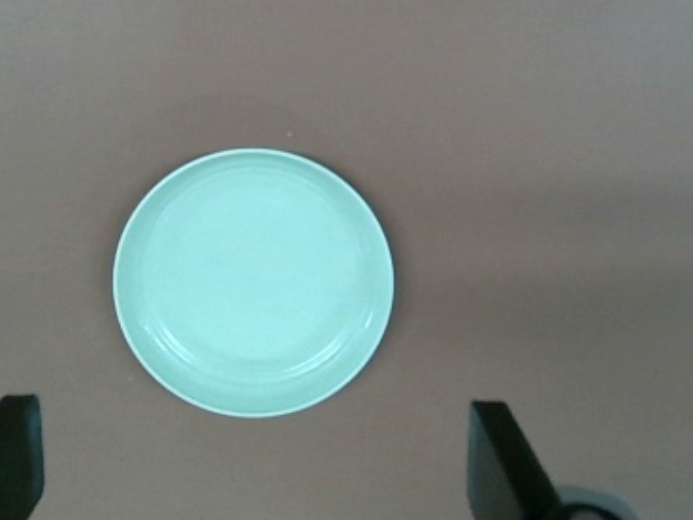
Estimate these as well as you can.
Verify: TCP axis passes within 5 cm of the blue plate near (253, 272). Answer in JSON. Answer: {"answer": false}
